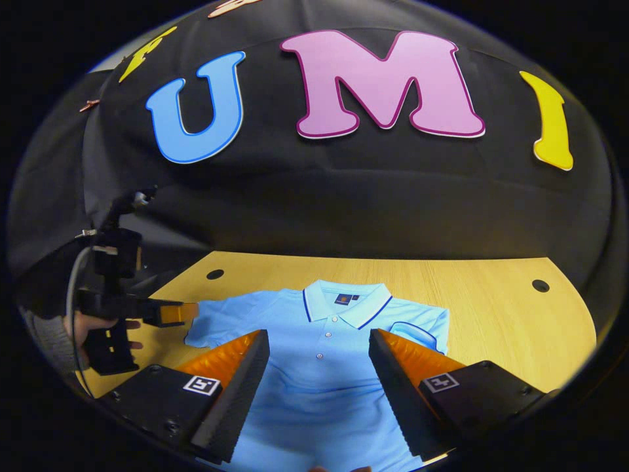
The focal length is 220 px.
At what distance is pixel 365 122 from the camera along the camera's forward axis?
0.304 metres

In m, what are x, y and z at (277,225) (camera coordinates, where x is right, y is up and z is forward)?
(-0.090, 0.028, 0.506)

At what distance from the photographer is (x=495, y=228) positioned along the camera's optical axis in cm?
34.4

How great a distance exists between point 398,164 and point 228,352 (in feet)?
1.260

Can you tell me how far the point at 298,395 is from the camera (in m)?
0.192

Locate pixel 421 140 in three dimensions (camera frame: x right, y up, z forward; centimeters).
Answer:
(18.4, 18.9, 29.6)

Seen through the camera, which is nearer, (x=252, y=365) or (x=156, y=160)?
(x=252, y=365)

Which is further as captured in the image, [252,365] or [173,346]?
[173,346]

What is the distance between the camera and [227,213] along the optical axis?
0.517 m

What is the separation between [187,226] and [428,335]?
2.187ft

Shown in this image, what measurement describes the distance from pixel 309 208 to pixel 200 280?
35.6cm

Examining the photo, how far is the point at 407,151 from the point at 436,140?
0.199 ft

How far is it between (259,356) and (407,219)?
393 millimetres

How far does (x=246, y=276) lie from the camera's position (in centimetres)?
49.7

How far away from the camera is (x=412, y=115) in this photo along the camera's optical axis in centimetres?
27.0

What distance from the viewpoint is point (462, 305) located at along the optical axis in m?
0.300

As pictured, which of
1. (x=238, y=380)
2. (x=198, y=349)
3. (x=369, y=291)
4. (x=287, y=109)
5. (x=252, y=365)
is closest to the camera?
(x=238, y=380)

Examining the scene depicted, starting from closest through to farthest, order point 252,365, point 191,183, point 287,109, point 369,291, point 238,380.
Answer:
point 238,380 < point 252,365 < point 287,109 < point 369,291 < point 191,183

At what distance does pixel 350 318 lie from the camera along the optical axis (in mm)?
329

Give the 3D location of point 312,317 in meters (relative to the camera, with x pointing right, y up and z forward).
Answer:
(-0.003, -0.162, 0.344)

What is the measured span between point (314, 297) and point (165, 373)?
13.70 inches

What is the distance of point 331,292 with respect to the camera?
0.414m

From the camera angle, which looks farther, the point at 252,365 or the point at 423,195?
the point at 423,195
